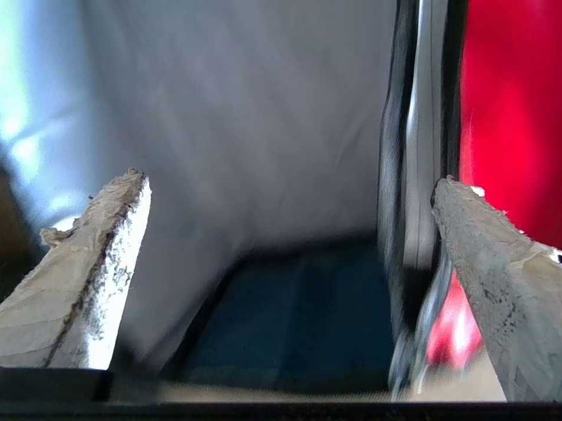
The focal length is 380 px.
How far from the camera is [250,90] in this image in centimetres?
28.8

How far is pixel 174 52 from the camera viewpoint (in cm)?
28.8

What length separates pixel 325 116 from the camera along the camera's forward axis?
0.939 feet

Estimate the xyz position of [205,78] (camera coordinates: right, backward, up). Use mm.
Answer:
(-60, -293, 103)

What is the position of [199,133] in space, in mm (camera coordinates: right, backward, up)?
(-70, -324, 67)

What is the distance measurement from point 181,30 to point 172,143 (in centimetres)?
9.8

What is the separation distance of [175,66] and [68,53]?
98mm

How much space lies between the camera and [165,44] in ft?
0.937

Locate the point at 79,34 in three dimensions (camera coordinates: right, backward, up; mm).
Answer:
(-165, -300, 144)

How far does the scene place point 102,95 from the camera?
326 mm

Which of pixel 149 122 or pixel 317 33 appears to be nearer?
pixel 317 33

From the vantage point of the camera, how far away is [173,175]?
1.159ft

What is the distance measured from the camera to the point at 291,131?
29.9cm

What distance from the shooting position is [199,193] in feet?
1.175

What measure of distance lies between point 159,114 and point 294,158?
0.405 feet

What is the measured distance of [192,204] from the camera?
366mm

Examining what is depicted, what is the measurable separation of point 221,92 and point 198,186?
96 mm

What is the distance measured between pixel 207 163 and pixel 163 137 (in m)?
0.046

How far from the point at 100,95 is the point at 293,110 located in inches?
6.91
